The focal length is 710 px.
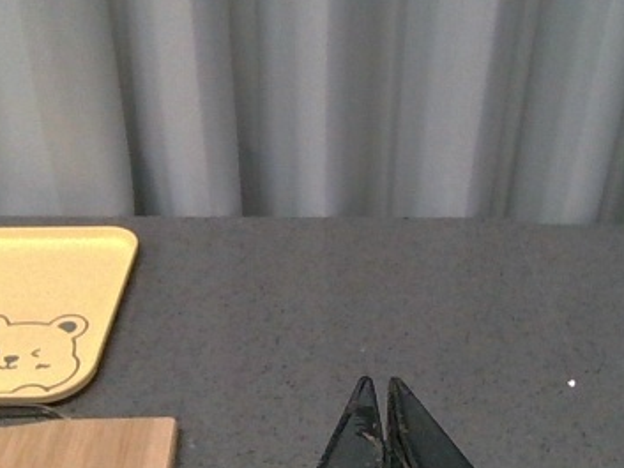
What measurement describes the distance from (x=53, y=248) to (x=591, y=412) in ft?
1.592

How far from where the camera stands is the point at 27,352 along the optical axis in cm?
53.3

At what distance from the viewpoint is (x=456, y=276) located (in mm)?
631

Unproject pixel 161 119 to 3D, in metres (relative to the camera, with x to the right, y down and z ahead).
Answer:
(-0.147, -0.112, 0.688)

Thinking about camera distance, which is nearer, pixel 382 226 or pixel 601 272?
pixel 601 272

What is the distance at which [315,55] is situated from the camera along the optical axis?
2.142ft

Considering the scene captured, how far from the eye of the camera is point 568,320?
1.877 feet

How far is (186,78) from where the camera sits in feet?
2.161

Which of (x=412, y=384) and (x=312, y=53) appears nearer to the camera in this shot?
(x=412, y=384)

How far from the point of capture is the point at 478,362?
52.6cm

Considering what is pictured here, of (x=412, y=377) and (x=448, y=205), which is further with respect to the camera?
(x=448, y=205)

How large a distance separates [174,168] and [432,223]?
0.268 meters

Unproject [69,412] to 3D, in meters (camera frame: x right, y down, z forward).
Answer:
(-0.168, 0.124, 0.485)

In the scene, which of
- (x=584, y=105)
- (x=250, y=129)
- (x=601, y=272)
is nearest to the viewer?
(x=601, y=272)

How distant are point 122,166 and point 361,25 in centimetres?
27.6

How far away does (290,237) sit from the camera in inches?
27.28

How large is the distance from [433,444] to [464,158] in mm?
639

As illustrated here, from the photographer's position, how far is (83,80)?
65.2 centimetres

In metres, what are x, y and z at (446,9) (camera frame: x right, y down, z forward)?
(0.120, -0.201, 0.633)

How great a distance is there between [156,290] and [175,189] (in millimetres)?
149

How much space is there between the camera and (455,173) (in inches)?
27.98

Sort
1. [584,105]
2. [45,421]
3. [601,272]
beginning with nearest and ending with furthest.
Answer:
[45,421] < [601,272] < [584,105]

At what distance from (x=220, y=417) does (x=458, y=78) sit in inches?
15.02
